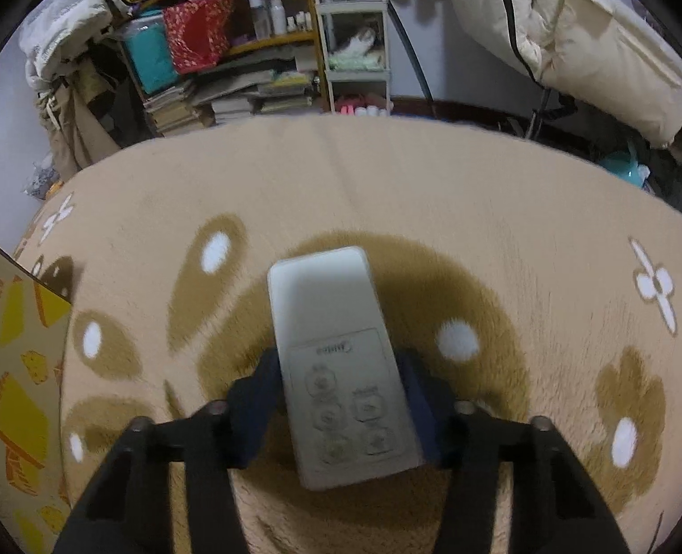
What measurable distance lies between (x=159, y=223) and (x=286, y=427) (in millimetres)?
182

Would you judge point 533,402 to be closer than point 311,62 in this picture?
Yes

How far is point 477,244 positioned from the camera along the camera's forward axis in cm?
15.1

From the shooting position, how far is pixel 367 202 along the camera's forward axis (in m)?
0.17

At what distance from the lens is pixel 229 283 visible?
5.96 inches

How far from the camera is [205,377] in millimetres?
125

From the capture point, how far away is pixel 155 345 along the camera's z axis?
0.440 ft

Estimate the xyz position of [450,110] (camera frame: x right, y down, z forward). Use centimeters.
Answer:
(47.3, -71.8, 96.2)

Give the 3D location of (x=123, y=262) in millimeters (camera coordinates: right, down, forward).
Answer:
(-171, -13, 168)

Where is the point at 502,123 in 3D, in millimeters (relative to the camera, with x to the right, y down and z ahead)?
(708, -678, 917)

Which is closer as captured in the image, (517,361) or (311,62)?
(517,361)

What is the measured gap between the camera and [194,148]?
0.24 metres

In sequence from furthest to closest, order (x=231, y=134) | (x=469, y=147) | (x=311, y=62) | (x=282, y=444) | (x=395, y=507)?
(x=311, y=62)
(x=231, y=134)
(x=469, y=147)
(x=282, y=444)
(x=395, y=507)

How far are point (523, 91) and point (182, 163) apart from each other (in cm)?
129.3

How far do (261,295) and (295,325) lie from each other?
0.121 feet

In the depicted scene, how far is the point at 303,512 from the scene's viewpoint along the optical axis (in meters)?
0.09

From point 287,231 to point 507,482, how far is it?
0.19 m

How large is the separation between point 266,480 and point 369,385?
69 mm

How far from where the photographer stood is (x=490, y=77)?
78.8cm

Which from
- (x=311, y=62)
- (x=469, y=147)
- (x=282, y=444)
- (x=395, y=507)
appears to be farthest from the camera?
(x=311, y=62)

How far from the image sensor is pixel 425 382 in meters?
0.09

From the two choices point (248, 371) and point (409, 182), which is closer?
point (248, 371)

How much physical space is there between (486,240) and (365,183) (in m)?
0.09
